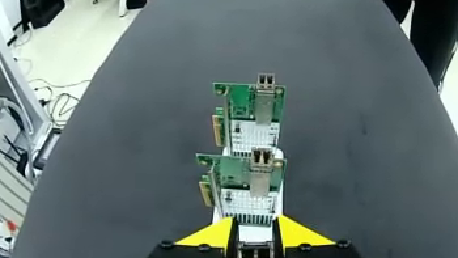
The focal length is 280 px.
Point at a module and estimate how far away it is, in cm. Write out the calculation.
Position in the image: (246, 125)
Edge pixels: (213, 115), (281, 115)
Apparent span = 281 - 213 = 68 px
True span ~ 6.6 cm
Depth = focal length * true span / apparent span = 280 * 6.6 / 68 = 27.2 cm
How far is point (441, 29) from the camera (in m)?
0.79
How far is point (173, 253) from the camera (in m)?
0.08
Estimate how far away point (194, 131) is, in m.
0.39
